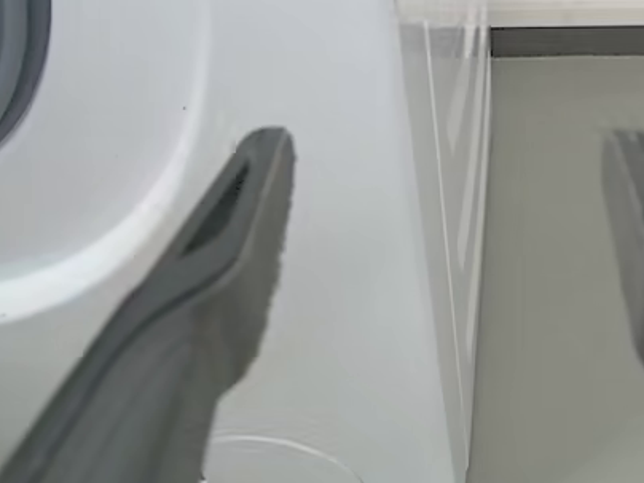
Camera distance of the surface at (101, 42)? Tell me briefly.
Close to 12.7 inches.
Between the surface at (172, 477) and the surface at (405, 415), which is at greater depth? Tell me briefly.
The surface at (405, 415) is more distant.
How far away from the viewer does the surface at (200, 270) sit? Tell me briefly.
It's 3.5 inches away.
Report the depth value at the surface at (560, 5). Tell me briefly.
Depth: 34.8 inches.
